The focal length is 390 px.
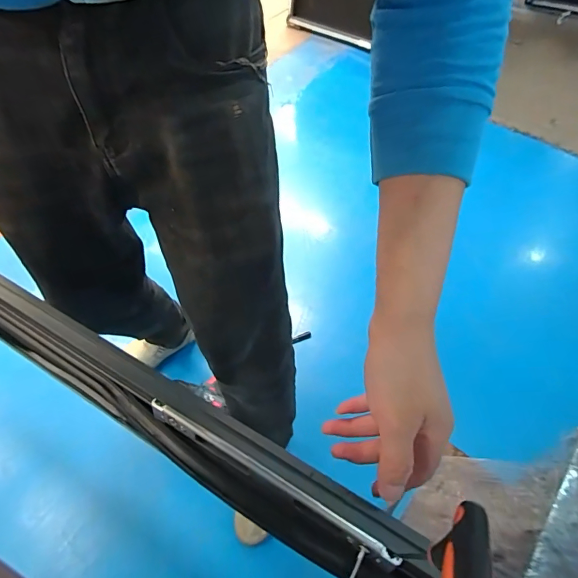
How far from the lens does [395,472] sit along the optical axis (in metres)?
0.270

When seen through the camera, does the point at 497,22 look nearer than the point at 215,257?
Yes

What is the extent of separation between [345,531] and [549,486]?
0.247 metres

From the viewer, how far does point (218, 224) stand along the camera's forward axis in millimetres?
434

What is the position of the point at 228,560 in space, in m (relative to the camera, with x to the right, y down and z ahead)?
(-0.117, 0.527, 0.752)

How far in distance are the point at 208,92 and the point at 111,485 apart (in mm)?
1032

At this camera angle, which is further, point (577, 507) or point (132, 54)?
point (577, 507)

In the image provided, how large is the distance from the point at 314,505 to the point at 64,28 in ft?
1.464

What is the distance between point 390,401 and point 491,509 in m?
0.259

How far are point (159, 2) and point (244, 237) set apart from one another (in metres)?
0.230

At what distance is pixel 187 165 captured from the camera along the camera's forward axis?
1.290ft

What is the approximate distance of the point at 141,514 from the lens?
2.869 ft

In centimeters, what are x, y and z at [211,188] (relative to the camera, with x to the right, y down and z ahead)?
(-8.3, -10.7, 41.3)

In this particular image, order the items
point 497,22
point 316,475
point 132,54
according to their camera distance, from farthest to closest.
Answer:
point 132,54
point 316,475
point 497,22

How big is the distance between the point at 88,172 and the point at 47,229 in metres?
0.106

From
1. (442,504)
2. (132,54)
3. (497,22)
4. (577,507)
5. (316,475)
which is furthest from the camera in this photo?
(442,504)

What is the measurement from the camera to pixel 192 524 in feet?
2.712

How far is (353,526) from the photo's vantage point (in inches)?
11.22

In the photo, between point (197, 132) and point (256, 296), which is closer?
point (197, 132)

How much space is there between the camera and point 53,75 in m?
0.367

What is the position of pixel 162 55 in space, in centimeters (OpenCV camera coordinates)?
(-11.4, -21.2, 35.3)

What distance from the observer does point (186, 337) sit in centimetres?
101.0

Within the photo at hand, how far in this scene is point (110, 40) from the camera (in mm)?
339
